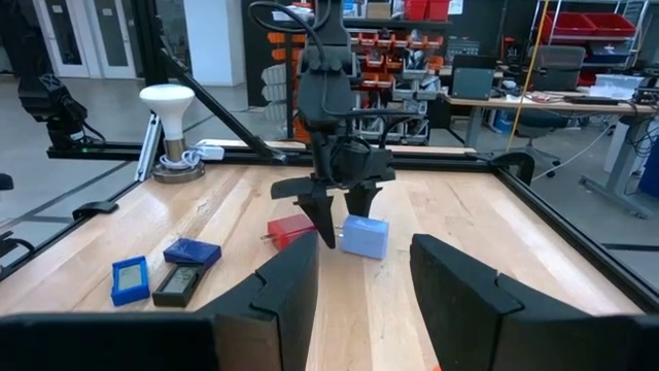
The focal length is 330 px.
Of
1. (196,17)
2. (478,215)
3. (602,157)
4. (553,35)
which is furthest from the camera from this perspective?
(196,17)

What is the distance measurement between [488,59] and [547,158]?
175.7 centimetres

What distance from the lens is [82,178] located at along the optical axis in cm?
278.9

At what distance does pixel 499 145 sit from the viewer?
3465 mm

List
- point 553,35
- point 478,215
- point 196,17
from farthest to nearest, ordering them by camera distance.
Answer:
point 196,17, point 553,35, point 478,215

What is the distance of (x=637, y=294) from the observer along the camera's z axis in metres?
0.37

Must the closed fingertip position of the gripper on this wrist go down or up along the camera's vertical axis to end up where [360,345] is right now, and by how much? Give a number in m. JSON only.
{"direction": "down", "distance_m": 0.129}

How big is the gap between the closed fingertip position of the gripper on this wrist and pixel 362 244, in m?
0.33

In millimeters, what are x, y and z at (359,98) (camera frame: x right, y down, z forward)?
(198, -633, 2367)

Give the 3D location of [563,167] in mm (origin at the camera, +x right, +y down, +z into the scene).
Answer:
(2252, -198, 3216)

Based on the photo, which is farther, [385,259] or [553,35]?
[553,35]

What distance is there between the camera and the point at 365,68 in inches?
88.34

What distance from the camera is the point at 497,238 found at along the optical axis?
1.600 feet

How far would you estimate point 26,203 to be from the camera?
7.766ft

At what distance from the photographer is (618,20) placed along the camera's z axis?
4220mm

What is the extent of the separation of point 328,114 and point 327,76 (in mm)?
49

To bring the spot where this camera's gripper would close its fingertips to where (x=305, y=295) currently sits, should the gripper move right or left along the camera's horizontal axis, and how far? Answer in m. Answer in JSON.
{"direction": "left", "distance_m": 0.017}

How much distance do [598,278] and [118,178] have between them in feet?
10.64

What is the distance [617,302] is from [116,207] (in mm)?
699

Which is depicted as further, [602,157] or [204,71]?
[204,71]

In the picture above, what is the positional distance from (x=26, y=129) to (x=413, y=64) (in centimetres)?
455.9

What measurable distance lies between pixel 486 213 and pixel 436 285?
1.734 ft

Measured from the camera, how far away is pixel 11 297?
357 millimetres

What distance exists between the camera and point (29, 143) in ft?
11.67

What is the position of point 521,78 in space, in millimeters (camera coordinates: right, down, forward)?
(1531, -880, 2676)

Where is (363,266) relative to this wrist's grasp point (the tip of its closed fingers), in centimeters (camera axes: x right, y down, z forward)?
(3.0, 8.0, 31.1)
